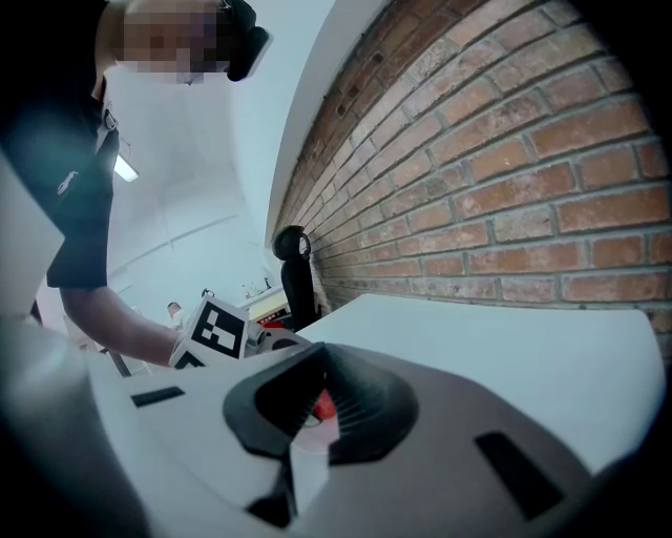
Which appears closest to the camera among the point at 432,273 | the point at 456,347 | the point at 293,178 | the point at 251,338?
the point at 251,338

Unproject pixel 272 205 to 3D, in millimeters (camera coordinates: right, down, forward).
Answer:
(-414, -428, 1010)

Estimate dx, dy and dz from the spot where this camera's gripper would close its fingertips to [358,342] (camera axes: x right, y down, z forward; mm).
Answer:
(70, 129, 261)

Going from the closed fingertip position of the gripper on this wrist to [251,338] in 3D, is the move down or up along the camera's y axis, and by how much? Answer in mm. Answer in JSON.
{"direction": "down", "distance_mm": 28}

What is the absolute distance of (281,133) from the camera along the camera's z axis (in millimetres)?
436

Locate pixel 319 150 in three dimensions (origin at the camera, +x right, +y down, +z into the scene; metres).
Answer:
(-0.050, -0.450, 0.530)

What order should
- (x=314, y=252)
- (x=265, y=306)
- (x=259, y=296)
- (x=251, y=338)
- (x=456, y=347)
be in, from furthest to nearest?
(x=259, y=296)
(x=265, y=306)
(x=314, y=252)
(x=456, y=347)
(x=251, y=338)

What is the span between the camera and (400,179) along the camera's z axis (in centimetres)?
33.3

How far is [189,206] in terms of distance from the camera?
1787 mm

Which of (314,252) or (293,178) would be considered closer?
(293,178)

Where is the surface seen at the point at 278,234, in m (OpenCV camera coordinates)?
(-0.243, -0.148, 0.685)

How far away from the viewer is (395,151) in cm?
30.9

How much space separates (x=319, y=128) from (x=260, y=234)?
68.05 inches

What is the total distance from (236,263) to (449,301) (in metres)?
2.41

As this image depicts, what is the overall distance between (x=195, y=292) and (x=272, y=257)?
3.902 ft

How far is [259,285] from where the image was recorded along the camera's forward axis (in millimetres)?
2196

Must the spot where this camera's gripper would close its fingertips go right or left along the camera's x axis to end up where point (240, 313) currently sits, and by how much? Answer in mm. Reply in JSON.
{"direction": "left", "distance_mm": 100}

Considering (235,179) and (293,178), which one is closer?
(293,178)

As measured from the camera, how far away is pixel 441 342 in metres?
0.25

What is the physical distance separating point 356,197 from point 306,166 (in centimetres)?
35.4

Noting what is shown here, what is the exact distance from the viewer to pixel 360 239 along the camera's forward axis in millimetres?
554

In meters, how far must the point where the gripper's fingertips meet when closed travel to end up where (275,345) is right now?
0.14

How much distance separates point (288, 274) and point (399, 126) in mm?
628

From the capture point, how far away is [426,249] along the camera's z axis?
0.35 m

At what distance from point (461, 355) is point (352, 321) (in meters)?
0.32

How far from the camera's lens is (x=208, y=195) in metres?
1.94
